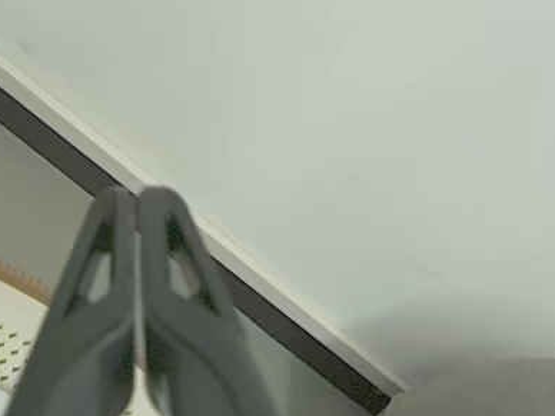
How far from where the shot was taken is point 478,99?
2.272 ft

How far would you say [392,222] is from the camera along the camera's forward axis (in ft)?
2.607

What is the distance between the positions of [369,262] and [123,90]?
340mm

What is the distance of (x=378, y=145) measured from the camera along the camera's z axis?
729mm

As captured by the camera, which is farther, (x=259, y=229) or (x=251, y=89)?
(x=259, y=229)

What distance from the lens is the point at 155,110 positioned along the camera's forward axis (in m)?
0.712

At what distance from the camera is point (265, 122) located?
0.717 metres

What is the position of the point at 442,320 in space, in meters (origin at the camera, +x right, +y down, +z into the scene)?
(0.186, 0.130, 0.887)

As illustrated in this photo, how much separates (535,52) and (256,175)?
28.4cm

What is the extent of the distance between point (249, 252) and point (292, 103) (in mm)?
210

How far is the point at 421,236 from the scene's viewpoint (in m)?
0.803

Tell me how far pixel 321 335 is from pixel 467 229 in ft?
0.732

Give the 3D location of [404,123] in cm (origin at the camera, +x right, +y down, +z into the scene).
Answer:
(11.9, -8.3, 71.2)

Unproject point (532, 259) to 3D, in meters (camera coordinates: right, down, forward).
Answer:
(0.263, 0.052, 0.816)

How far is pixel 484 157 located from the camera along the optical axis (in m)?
0.735

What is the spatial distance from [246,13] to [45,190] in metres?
0.290

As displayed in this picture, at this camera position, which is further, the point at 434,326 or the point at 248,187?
the point at 434,326

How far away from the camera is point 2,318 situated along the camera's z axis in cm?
47.7

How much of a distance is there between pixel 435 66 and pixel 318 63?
10.4cm

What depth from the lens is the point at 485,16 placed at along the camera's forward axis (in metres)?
0.639
